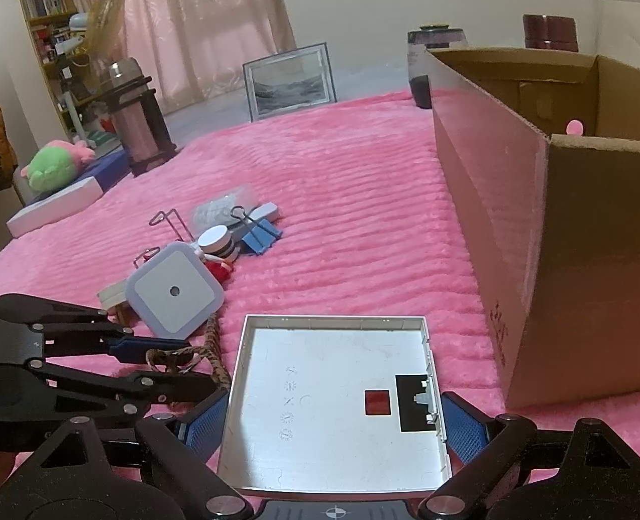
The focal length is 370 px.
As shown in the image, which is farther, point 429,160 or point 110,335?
point 429,160

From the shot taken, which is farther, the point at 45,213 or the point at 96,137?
the point at 96,137

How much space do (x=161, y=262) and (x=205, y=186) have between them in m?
0.309

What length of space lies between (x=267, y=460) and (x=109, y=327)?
0.156 m

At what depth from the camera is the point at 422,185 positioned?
0.358 m

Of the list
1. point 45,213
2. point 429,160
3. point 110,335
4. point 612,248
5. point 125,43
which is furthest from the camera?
point 125,43

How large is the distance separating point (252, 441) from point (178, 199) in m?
0.492

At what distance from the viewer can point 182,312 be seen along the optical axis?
0.865ft

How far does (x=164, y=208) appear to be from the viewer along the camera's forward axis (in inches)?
21.09

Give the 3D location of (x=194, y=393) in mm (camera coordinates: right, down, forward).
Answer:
(-71, 72, 192)

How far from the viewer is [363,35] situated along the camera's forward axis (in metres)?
1.223

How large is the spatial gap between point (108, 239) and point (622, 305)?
602 millimetres

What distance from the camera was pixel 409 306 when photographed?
0.230 metres

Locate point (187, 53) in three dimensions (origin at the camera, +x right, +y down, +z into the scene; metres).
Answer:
(-0.798, -1.271, 1.931)

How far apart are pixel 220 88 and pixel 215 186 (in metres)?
1.841

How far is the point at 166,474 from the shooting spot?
6.4 centimetres

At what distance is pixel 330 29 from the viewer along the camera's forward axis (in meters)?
1.221

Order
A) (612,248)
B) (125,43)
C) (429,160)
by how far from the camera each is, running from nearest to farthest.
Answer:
1. (612,248)
2. (429,160)
3. (125,43)

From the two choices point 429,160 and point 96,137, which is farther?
point 96,137

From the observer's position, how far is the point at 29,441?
0.109 m

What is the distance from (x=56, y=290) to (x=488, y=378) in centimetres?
52.1

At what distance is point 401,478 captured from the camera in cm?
10.9

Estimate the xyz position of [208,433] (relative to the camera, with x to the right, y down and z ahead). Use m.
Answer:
(-0.034, 0.051, 0.101)
